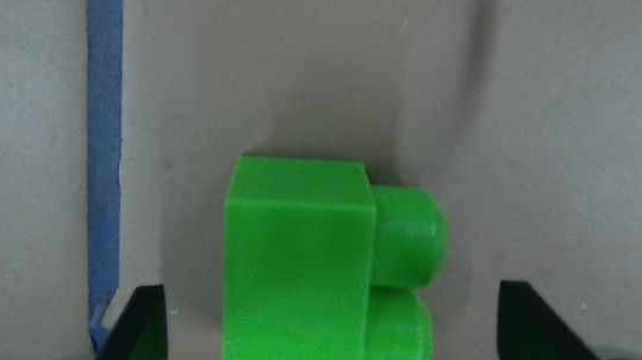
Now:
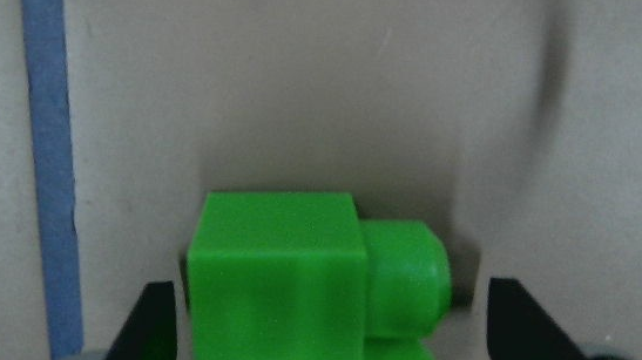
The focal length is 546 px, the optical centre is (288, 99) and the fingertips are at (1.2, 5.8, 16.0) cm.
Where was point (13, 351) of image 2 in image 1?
[56, 288]
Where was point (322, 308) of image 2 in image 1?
[336, 254]
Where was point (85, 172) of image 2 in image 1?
[131, 133]
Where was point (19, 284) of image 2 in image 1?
[65, 228]
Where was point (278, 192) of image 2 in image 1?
[299, 159]
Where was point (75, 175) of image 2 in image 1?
[123, 134]
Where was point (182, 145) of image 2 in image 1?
[218, 113]
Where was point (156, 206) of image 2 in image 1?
[192, 166]
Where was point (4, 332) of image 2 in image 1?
[49, 271]
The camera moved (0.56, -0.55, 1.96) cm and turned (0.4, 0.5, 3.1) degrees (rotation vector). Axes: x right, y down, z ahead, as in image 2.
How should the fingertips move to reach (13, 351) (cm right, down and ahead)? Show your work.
In image 1: (56, 288)
Lens distortion: small
Without the rotation = (56, 288) rotated by (-0.4, -0.5, -3.1) degrees = (61, 305)
Disparity in x = 61 − 13 = 48 px
Pixels from centre = 61 − 288 = -227 px
Depth = (focal length × move right − pixels from centre × move ahead) / disparity = (546 × 0.56 − (-227) × 1.96) / 48 = (305.76 − (-444.92)) / 48 = 750.68 / 48 = 15.6 cm
Right of the camera = (x − centre x) × depth / focal length = (13 − 288) × 15.6 / 546 = -7.9 cm
Down from the camera = (y − centre y) × depth / focal length = (351 − 99) × 15.6 / 546 = 7.2 cm
From the fingertips = (right, down, depth) − fingertips = (-7.9, 7.2, 15.6) − (1.2, 5.8, 16.0) = (-9.1, 1.4, -0.4) cm
Between the fingers? no
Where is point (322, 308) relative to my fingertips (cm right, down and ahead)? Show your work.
In image 1: (336, 254)
Lens distortion: small
Without the rotation = (336, 254) rotated by (-0.4, -0.5, -3.1) degrees = (340, 255)
Disparity in y = 255 − 308 = -53 px
Pixels from centre = 255 − 99 = 156 px
Depth = (focal length × move down − pixels from centre × move ahead) / disparity = (546 × (-0.55) − 156 × 1.96) / (-53) = (-300.3 − 305.76) / (-53) = -606.06 / (-53) = 11.4 cm
Right of the camera = (x − centre x) × depth / focal length = (322 − 288) × 11.4 / 546 = 0.7 cm
Down from the camera = (y − centre y) × depth / focal length = (308 − 99) × 11.4 / 546 = 4.4 cm
From the fingertips = (right, down, depth) − fingertips = (0.7, 4.4, 11.4) − (1.2, 5.8, 16.0) = (-0.5, -1.4, -4.6) cm
Between the fingers? no
